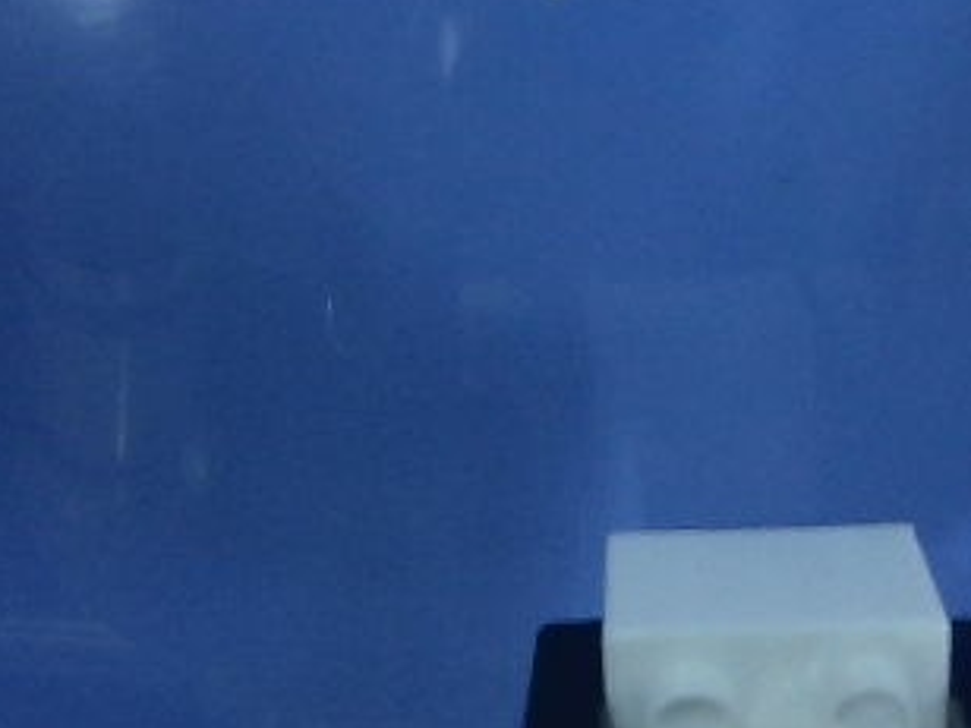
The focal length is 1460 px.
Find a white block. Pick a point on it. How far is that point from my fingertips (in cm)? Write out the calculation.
Where the fingertips would meet: pixel (761, 712), depth ≈ 16.0 cm
White block: pixel (777, 657), depth ≈ 12.8 cm
Forward = object depth - fingertip depth = 12.8 - 16.0 = -3.2 cm
Right of the fingertips ≈ -0.1 cm
Down from the fingertips ≈ -1.6 cm
Straight-line distance = √(forward² + right² + down²) = √((-3.2)² + (-0.1)² + (-1.6)²) = 3.6 cm
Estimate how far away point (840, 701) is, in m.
0.13
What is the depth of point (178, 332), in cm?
17.2
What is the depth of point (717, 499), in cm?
18.2
